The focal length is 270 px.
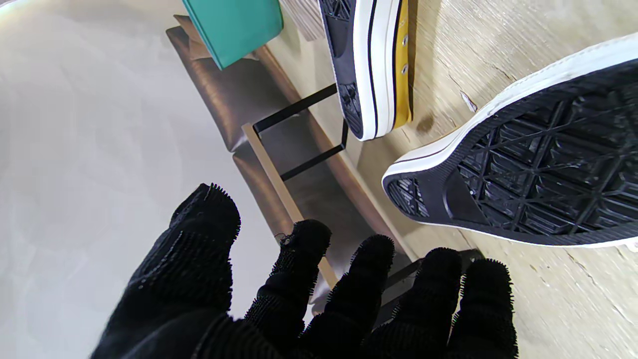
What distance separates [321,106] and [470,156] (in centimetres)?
44.7

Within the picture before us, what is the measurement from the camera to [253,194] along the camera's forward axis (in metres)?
0.621

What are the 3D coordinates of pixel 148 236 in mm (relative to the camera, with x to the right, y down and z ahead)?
(-346, 96, 577)

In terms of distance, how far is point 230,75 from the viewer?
2.284ft

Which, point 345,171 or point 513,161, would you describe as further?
point 345,171

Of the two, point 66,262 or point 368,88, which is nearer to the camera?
point 368,88

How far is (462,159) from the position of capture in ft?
0.530

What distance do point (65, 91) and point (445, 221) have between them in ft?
2.829

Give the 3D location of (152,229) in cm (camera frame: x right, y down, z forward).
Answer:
(-34.2, 8.2, 58.2)

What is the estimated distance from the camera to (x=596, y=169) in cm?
10.8

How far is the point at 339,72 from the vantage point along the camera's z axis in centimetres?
27.1

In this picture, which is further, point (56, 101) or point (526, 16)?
point (56, 101)

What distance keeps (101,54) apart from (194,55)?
226mm

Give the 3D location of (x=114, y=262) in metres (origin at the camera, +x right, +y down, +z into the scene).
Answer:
(-0.403, 0.146, 0.553)

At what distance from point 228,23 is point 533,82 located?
48.9 centimetres

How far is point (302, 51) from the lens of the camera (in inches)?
19.97

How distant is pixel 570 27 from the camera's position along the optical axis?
12.8 cm

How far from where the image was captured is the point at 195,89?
0.681 m

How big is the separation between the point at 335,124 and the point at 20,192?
27.30 inches

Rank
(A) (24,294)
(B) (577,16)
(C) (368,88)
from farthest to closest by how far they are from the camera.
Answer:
(A) (24,294), (C) (368,88), (B) (577,16)

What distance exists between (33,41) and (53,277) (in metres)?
0.593

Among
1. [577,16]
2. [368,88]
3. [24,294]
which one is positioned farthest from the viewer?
[24,294]

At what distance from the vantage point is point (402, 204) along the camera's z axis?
0.875ft
